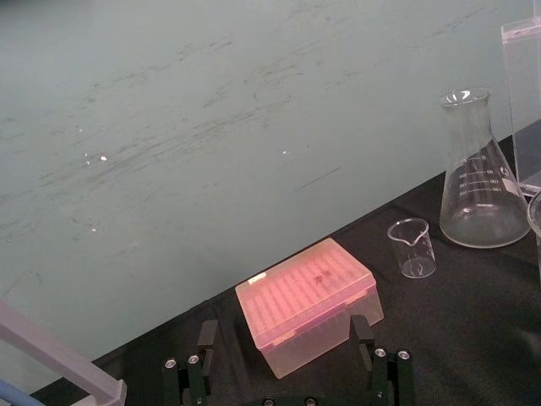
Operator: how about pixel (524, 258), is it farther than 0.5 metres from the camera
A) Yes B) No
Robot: B) No
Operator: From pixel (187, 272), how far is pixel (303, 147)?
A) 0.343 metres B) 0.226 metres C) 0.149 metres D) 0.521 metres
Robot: A) 0.343 metres
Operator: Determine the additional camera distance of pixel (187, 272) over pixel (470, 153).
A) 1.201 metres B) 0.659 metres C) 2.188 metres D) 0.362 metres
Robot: D) 0.362 metres
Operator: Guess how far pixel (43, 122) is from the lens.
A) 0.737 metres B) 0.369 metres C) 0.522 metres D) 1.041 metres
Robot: C) 0.522 metres
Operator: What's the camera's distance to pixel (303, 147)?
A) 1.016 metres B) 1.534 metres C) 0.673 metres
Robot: C) 0.673 metres
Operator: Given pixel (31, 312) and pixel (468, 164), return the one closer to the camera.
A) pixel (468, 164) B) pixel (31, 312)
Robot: A) pixel (468, 164)
